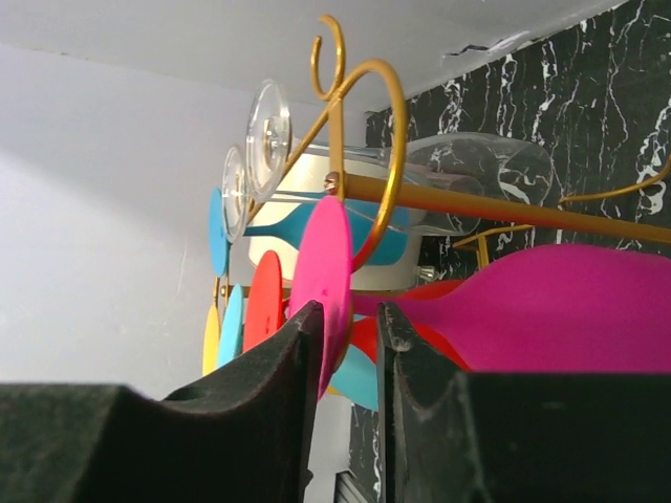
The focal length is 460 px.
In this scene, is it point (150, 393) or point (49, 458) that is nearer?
point (49, 458)

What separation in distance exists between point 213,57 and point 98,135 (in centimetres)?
22.6

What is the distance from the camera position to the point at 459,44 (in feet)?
1.894

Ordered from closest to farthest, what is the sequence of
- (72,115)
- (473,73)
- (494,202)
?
(494,202), (473,73), (72,115)

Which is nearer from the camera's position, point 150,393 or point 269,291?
point 269,291

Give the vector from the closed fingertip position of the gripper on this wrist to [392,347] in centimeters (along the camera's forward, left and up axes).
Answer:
(-5.0, -0.9, -0.2)

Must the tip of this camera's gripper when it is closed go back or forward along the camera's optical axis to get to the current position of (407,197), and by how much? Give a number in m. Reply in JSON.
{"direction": "forward", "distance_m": 0.043}

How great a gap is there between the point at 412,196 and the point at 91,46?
0.691 m

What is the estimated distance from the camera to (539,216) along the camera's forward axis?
0.733 ft

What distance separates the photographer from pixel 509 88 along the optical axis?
1.781ft

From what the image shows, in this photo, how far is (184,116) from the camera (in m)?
0.792

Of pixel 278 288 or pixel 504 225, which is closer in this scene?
pixel 278 288

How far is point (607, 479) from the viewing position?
0.092 feet

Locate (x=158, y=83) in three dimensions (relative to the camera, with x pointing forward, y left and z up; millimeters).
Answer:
(775, 290, 278)

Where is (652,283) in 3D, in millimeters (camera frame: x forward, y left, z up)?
(180, -134, -13)

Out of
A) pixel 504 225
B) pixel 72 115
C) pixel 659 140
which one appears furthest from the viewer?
pixel 72 115

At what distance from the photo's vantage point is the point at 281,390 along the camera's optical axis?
3.31 inches

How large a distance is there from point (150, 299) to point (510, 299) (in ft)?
2.377

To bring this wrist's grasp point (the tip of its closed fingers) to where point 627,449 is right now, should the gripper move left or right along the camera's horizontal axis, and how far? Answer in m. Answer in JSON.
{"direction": "right", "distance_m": 0.016}

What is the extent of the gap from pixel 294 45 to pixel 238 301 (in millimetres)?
461

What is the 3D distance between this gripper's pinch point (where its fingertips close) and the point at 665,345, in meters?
0.130

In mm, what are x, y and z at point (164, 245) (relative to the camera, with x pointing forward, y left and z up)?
(790, 287, 10)

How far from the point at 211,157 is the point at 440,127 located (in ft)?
1.311

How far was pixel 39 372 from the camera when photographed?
2.404 feet

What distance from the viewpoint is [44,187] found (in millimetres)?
724

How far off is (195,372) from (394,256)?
53.2 centimetres

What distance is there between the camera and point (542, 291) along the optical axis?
17.2cm
